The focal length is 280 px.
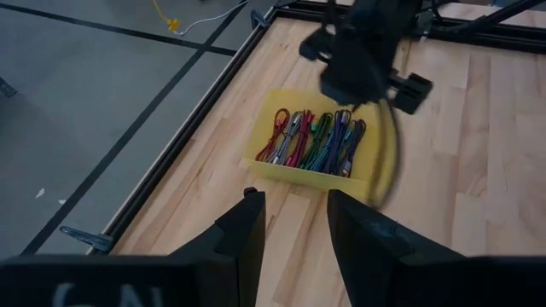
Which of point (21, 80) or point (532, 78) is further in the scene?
point (21, 80)

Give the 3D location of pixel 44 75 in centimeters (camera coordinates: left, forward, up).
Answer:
(198.4, 235.0, 69.7)

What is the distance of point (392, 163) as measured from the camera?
20.86 inches

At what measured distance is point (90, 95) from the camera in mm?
2154

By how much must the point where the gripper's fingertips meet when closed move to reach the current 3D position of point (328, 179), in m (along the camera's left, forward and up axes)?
(-0.082, 0.372, -0.021)

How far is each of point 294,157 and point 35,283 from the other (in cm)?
51.6

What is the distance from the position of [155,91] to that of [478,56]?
6.650 feet

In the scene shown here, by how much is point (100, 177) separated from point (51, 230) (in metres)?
0.371

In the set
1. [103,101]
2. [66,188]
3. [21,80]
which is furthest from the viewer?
[21,80]

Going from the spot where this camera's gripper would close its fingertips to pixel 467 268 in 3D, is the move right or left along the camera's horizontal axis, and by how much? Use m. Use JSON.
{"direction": "right", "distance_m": 0.019}

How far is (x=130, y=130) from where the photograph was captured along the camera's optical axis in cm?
189.5

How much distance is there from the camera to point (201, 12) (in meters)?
2.704

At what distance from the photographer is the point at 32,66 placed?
96.27 inches

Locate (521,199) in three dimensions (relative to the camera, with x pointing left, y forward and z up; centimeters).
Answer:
(-42.2, 46.7, -7.3)

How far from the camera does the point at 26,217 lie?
1.595m

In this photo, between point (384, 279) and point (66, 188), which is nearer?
point (384, 279)

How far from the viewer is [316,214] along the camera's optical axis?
48.9cm

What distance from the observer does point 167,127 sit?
1881mm

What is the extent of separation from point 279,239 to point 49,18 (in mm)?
3780

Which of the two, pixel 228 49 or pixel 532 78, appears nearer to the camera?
pixel 532 78

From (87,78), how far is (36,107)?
1.407 ft

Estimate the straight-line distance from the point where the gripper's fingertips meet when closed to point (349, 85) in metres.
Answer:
0.252

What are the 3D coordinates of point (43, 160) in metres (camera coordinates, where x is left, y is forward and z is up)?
(1.551, 1.823, -0.029)

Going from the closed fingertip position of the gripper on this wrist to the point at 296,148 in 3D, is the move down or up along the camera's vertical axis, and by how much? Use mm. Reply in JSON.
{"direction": "up", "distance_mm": 34}

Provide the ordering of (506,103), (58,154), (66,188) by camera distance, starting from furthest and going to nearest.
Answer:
(58,154), (66,188), (506,103)

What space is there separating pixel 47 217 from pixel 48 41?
79.73 inches

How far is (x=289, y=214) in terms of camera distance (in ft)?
1.621
